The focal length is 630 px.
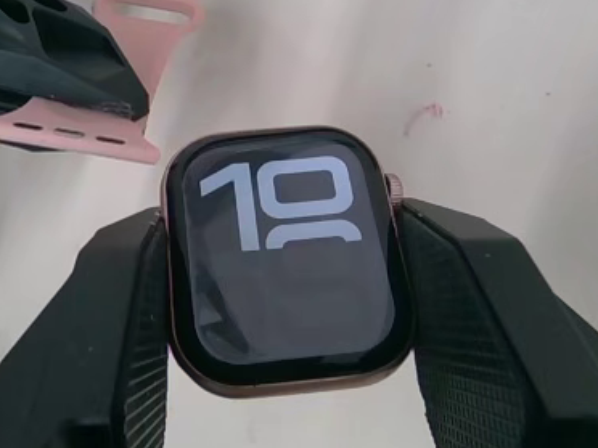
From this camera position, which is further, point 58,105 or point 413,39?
point 413,39

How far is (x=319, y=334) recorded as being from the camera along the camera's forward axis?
0.090 m

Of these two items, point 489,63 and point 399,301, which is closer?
point 399,301

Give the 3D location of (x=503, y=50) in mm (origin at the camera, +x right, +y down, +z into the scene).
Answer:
(45, -38, 142)

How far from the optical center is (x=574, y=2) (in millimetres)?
134

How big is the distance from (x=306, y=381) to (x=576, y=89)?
3.40 inches

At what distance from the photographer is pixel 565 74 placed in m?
0.135

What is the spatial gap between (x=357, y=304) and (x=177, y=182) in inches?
1.26

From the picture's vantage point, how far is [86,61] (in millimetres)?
121

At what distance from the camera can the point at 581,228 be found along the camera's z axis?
13.4 cm

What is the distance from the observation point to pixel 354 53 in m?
0.164

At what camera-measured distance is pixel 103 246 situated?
82 mm

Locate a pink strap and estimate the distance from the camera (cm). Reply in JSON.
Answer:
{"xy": [63, 132], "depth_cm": 11.3}

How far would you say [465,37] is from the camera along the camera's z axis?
0.147m

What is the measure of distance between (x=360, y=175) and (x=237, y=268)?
0.078 ft

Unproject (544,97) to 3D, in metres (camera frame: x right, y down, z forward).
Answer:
(0.051, -0.027, 0.138)

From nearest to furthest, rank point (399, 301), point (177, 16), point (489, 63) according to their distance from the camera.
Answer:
point (399, 301)
point (489, 63)
point (177, 16)

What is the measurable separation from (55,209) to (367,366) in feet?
0.605
